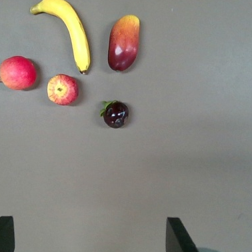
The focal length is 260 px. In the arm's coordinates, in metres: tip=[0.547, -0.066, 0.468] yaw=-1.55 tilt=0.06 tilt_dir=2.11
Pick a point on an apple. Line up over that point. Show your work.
Apple: at (62, 89)
Spot straight below the gripper: (113, 135)
Gap right in the picture ≈ -0.106 m
Gap up in the picture ≈ 0.110 m
Picture right, in the arm's axes = (cos(yaw), sin(yaw)) = (cos(-1.55), sin(-1.55)) = (0.021, -1.000)
Picture up, in the arm's axes = (-sin(yaw), cos(yaw)) = (1.000, 0.021)
Move = gap right × picture right + gap up × picture up = -0.106 × (0.021, -1.000) + 0.110 × (1.000, 0.021) = (0.108, 0.108) m
Target = tip + move = (0.547, -0.066) + (0.108, 0.108) = (0.655, 0.042) m
Distance to move = √(0.108² + 0.108²) = 0.153 m
Lined up before the move (within 0.02 m)? 0.153 ≥ 0.02, so no
